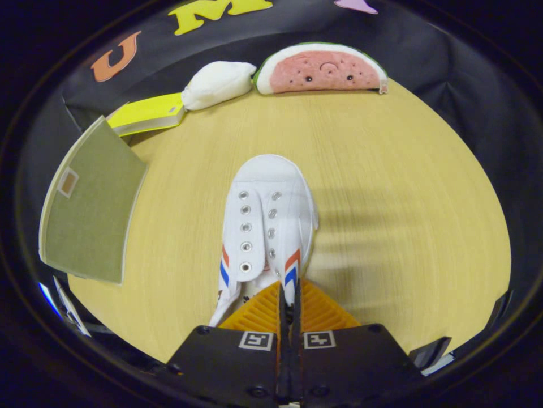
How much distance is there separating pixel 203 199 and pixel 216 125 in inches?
7.66

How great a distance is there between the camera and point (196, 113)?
37.8cm

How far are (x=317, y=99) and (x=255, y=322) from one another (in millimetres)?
394

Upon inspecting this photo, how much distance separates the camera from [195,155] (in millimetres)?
284

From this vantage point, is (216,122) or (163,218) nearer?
(163,218)

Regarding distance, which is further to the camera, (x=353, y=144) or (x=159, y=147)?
(x=159, y=147)

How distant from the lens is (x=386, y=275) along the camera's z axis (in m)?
0.135

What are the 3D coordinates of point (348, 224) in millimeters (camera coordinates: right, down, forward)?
(77, 24, 171)

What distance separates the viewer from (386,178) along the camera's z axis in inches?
7.39

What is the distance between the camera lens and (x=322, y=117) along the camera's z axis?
266 mm

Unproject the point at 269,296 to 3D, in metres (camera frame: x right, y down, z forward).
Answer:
(-0.003, 0.074, 0.114)

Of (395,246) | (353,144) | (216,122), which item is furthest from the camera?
(216,122)

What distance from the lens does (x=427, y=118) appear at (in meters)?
0.227

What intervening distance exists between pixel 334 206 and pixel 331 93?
0.986 feet

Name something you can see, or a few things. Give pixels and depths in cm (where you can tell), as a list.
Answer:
- white soft toy [218,84]: 29.3 cm
- wooden table [404,226]: 15.4 cm
- watermelon-slice plush [322,71]
- white canvas shoe [266,226]
- yellow book [147,113]

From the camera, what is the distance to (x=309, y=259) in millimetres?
162

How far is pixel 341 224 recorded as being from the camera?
0.173 m
